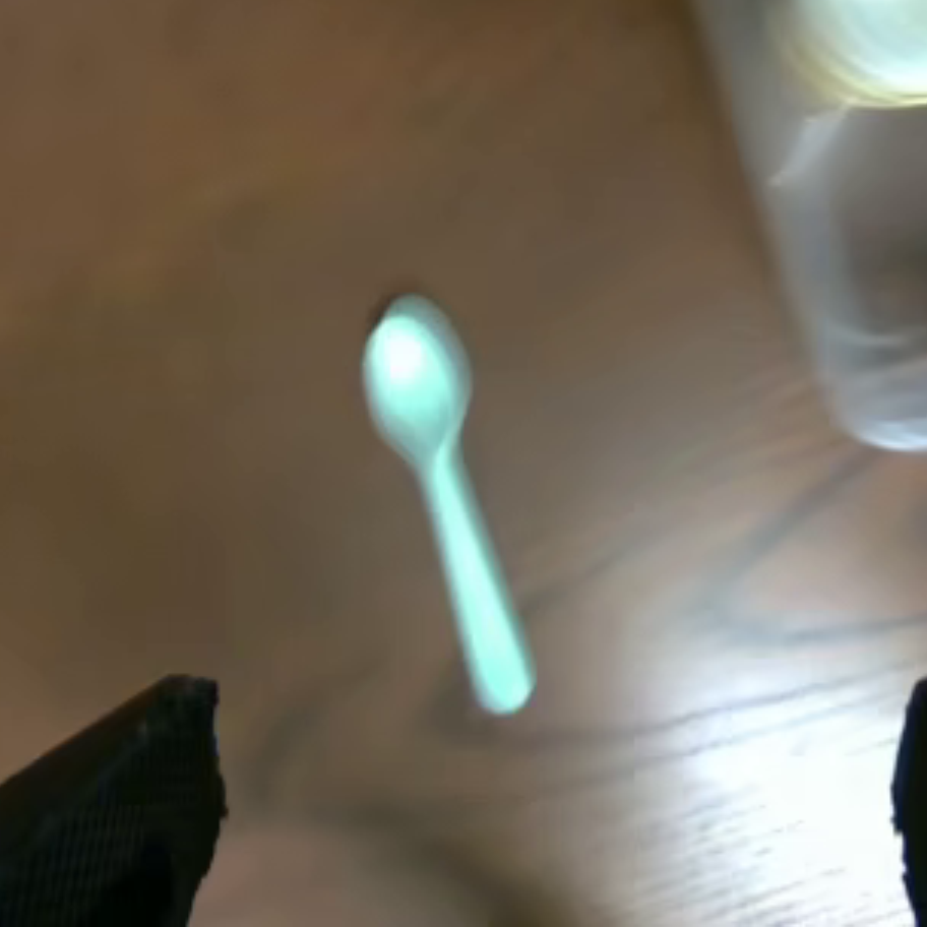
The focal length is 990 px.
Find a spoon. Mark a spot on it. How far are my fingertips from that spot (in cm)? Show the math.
Where the fingertips would meet: at (532, 731), depth ~ 9.5 cm
Spoon: at (410, 364), depth ~ 38.3 cm
Ahead = object depth - fingertip depth = 38.3 - 9.5 = 28.8 cm
Right of the fingertips ~ -5.0 cm
Down from the fingertips ~ -4.0 cm
Distance = sqrt(ahead**2 + right**2 + down**2) = sqrt(28.8**2 + (-5.0)**2 + (-4.0)**2) = 29.5 cm
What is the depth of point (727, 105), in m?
0.375
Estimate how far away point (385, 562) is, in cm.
39.6
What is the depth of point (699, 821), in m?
0.396
